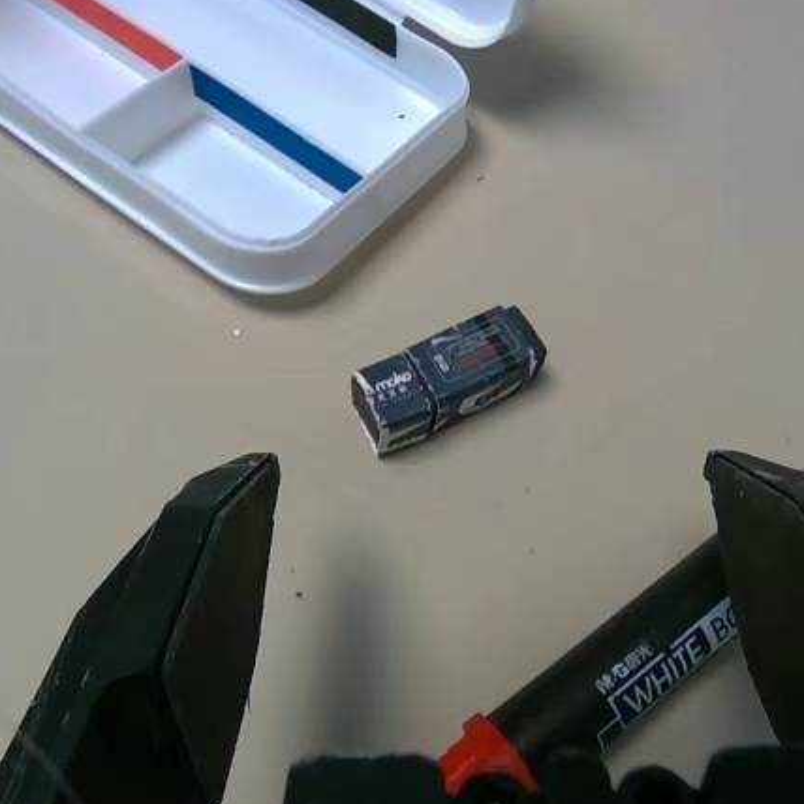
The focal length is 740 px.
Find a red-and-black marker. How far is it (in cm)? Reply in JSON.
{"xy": [594, 692], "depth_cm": 13.8}
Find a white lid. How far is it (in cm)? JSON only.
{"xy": [470, 15], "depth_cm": 18.3}
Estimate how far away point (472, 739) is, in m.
0.136
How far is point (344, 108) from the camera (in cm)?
20.4
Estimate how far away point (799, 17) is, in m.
0.234
